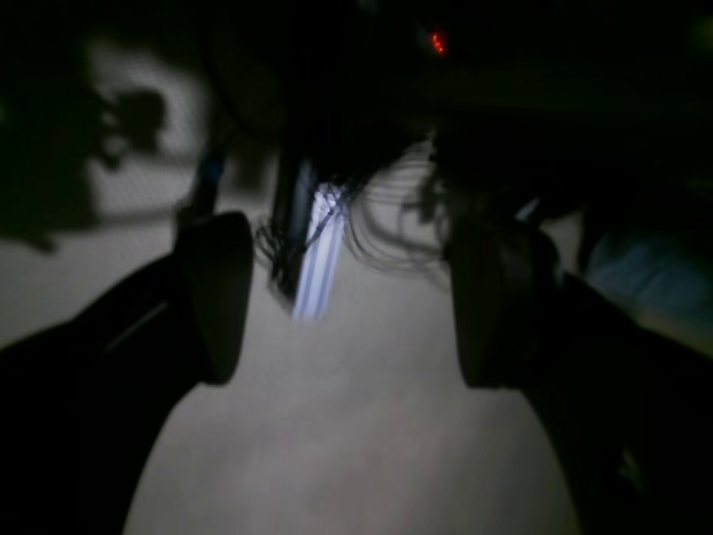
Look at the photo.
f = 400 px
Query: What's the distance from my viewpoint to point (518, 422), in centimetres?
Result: 103.8cm.
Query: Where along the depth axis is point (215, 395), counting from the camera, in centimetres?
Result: 72.1cm.
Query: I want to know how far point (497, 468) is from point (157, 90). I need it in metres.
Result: 1.151m.
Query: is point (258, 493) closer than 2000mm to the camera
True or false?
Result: True.
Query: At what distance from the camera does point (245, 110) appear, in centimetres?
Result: 57.0cm.
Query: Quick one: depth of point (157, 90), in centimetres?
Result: 53.1cm.
